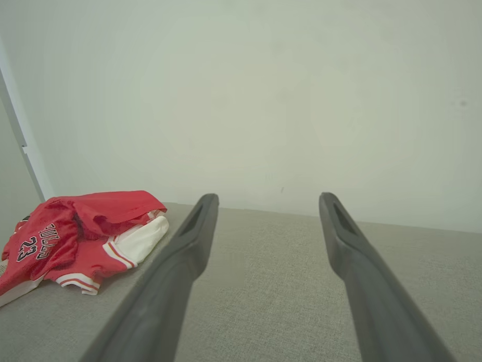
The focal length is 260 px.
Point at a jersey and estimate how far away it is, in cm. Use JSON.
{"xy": [74, 232], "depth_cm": 41.2}
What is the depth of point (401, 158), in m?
0.511
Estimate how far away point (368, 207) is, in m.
0.561
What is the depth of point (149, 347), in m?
0.057
